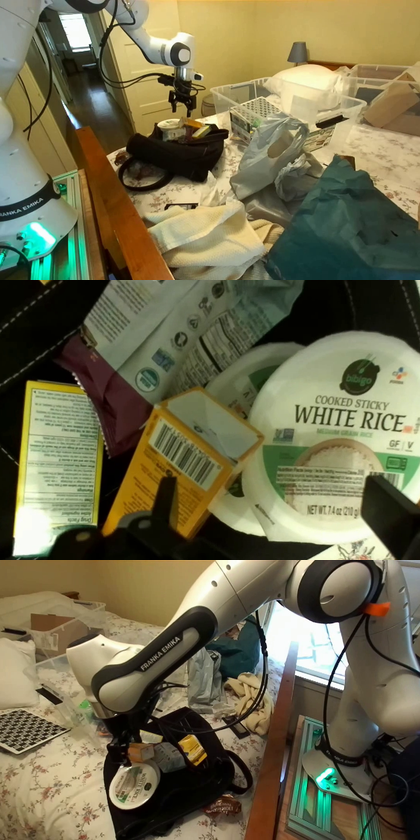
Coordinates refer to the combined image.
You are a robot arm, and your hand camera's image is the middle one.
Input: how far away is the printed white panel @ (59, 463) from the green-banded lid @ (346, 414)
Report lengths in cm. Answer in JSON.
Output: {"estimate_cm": 17.8}
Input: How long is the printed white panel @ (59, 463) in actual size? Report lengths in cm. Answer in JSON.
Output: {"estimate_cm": 8.0}
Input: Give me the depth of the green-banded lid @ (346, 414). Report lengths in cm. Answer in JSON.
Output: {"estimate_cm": 21.4}
